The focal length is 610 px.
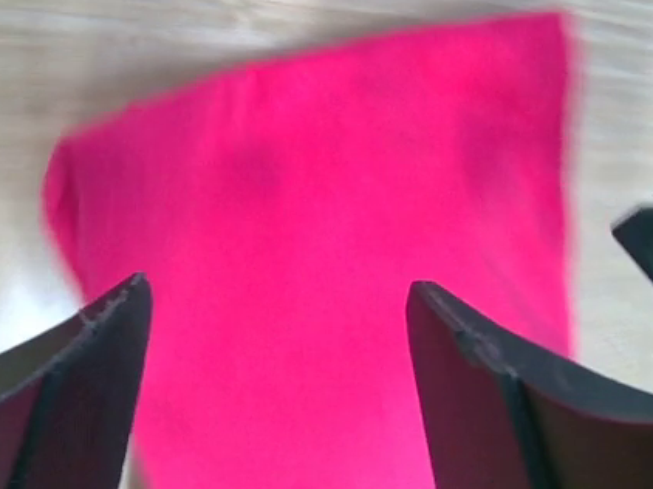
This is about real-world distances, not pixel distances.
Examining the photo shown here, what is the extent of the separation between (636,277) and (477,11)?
7.94 inches

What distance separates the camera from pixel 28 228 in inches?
7.97

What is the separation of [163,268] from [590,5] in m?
0.249

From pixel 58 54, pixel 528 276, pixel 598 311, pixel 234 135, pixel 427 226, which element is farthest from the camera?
pixel 598 311

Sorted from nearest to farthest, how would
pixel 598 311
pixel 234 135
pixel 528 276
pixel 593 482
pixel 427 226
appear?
pixel 593 482
pixel 234 135
pixel 427 226
pixel 528 276
pixel 598 311

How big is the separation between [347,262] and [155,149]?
8.7cm

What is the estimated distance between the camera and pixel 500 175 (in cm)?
28.4

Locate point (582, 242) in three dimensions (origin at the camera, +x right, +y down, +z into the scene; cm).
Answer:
(14.2, -0.2, 34.4)

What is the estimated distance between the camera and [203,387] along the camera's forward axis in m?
0.227

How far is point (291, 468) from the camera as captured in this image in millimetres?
250

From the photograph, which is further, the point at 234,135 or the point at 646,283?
the point at 646,283

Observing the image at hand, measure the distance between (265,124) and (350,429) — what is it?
0.131 meters

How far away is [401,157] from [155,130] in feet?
0.336

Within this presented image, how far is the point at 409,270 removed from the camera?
0.260 m

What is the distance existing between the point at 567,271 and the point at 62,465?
281mm

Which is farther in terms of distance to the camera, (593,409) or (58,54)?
(58,54)

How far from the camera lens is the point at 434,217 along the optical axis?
0.265m

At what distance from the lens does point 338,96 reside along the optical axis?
0.237 m

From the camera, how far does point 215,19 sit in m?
0.217

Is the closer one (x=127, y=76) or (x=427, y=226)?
(x=127, y=76)

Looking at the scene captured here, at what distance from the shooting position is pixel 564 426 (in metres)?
0.070

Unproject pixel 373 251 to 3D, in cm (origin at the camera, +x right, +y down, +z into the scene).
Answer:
(1.9, 0.3, 25.1)

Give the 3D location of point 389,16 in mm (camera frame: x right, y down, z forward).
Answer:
(26, -96, 251)
